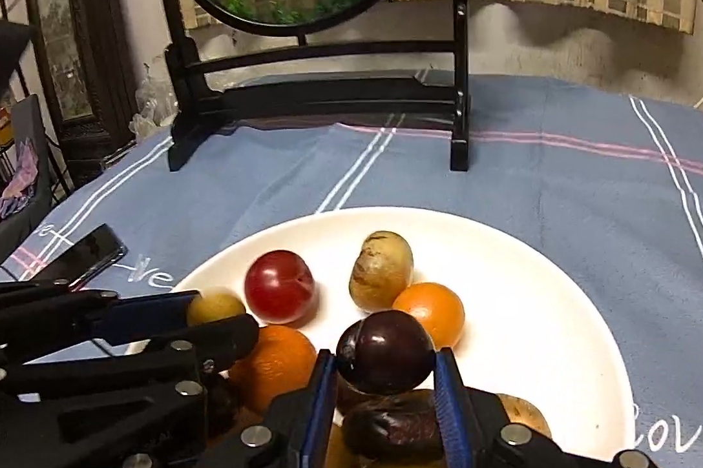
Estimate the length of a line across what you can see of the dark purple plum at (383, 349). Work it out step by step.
Real span ~ 2.5 cm
Opposite edges: (371, 314), (398, 394)
Apparent span = sqrt((398 - 371)**2 + (394 - 314)**2) = 84 px
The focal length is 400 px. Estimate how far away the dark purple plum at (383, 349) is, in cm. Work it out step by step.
Distance from the camera = focal length * real span / apparent span = 400 * 2.5 / 84 = 11.9 cm
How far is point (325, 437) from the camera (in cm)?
8.8
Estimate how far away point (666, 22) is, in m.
0.584
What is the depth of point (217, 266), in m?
0.236
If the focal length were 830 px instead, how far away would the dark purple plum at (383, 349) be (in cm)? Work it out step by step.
Distance from the camera = focal length * real span / apparent span = 830 * 2.5 / 84 = 24.7 cm
